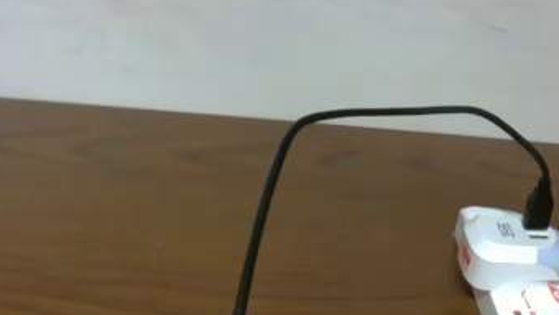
Prompt: Depth estimate for the spot at (272,68), please. Measure in inches. Leave out the unit.
Response: 23.8

Prompt: Taking depth into account, what's the distance between the charger at (540,207) and the spot at (272,68)? Measure in inches. Leave out the unit.
Response: 14.0

Prompt: What's the depth to the white adapter at (512,245)? Measure in inches. Leave out the unit.
Response: 12.3

Prompt: ok so the spot at (331,202) and the charger at (540,207), which one is further away from the camera in this shot
Response: spot at (331,202)

Prompt: What depth would a depth sensor at the camera report for the spot at (135,153)? Measure in inches. Leave out the unit.
Response: 21.4

Prompt: What is the depth value of the spot at (446,233)? Measure in inches. Leave out the unit.
Response: 16.8

